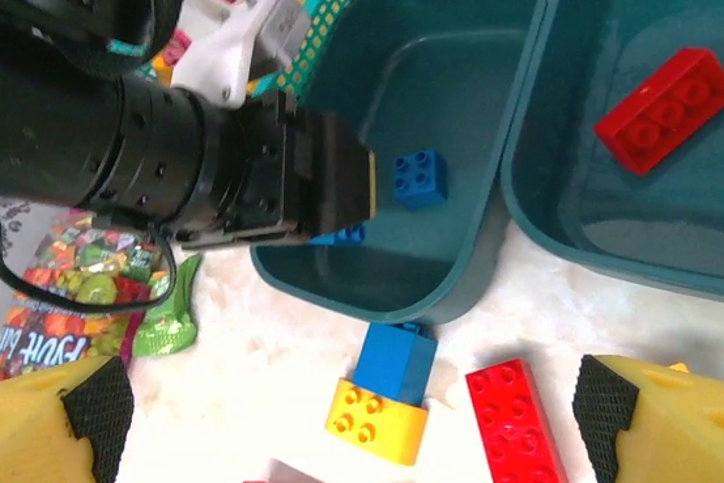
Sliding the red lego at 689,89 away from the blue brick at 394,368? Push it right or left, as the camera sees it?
right

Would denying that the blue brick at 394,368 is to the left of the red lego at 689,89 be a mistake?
yes

